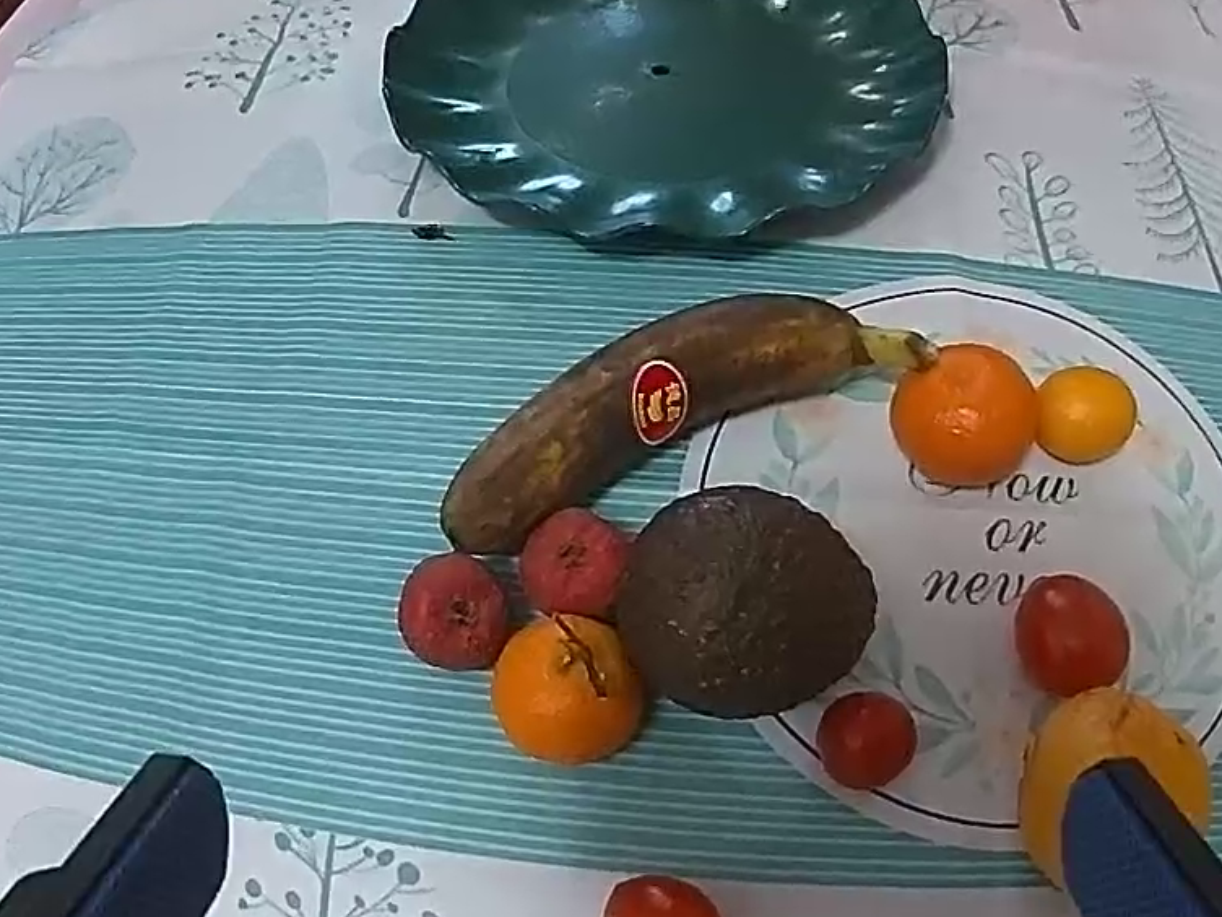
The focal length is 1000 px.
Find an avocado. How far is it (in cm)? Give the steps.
Pixel: (741, 612)
Opposite edges: (709, 715), (783, 494)
Size in the image = √((783 − 709)² + (715 − 494)²) = 233 px
Physical size ≈ 6.0 cm
Distance from the camera = focal length × physical size / size in the image = 1000 × 6.0 / 233 = 25.8 cm
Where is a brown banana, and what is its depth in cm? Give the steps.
Pixel: (706, 361)
Opposite edges: (444, 499), (850, 313)
Size in the image = √((850 − 444)² + (499 − 313)²) = 447 px
Physical size ≈ 13.8 cm
Distance from the camera = focal length × physical size / size in the image = 1000 × 13.8 / 447 = 30.9 cm
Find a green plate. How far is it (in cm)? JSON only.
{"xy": [688, 75], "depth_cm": 41.3}
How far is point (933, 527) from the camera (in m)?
0.309
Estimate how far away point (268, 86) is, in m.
0.435
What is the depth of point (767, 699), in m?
0.250
